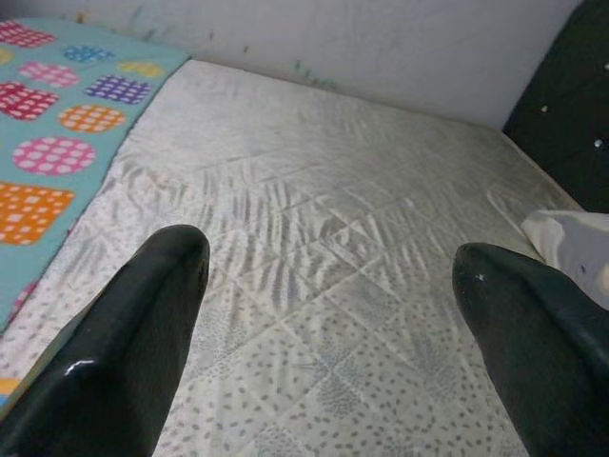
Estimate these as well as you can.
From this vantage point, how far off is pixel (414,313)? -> 608 mm.
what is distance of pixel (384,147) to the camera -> 1087 mm.
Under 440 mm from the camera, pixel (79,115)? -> No.
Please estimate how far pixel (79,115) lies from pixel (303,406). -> 742 mm.
